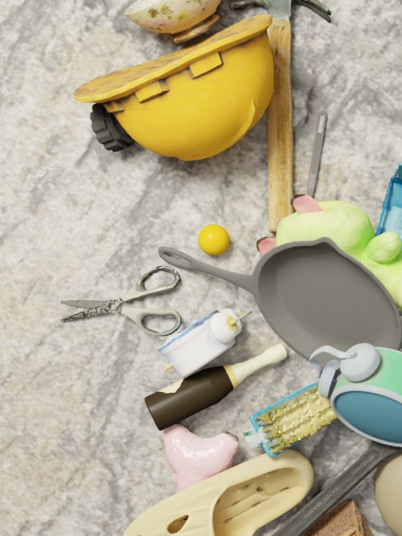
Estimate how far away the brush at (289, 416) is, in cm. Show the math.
Opposite edges: (249, 446), (328, 400)
Actual span across the line of sight ≈ 11.2 cm
Span in the image = √((328 - 249)² + (446 - 400)²) = 91 px
Focal length ≈ 730 px
Distance from the camera = focal length × actual span / span in the image = 730 × 11.2 / 91 = 89.8 cm
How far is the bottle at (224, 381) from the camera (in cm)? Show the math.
Opposite edges: (151, 415), (286, 348)
Actual span across the line of sight ≈ 18.8 cm
Span in the image = √((286 - 151)² + (415 - 348)²) = 151 px
Distance from the camera = focal length × actual span / span in the image = 730 × 18.8 / 151 = 90.9 cm
